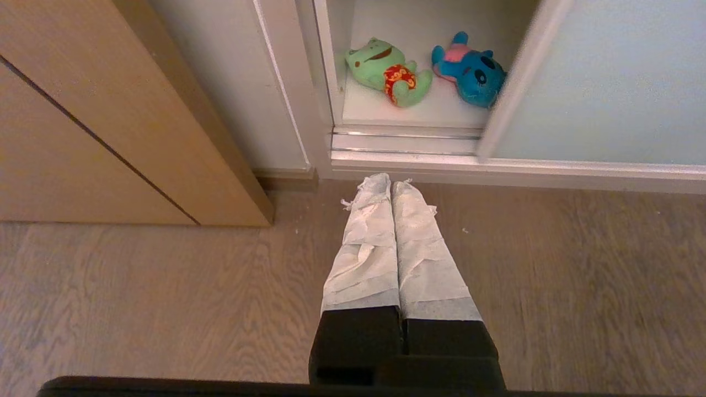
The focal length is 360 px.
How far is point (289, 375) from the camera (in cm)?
65.1
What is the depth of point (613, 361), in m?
0.636
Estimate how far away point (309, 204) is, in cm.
79.9
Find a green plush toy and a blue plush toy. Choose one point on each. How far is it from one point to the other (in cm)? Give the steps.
Green plush toy: pixel (383, 73), depth: about 75.4 cm
Blue plush toy: pixel (464, 65), depth: about 73.6 cm
Offset in the image plane: about 16.6 cm
Depth offset = 75.4 - 73.6 = 1.8 cm
Straight-line distance = sqrt(offset in the image plane^2 + depth offset^2) = sqrt(16.6^2 + 1.8^2) = 16.7 cm
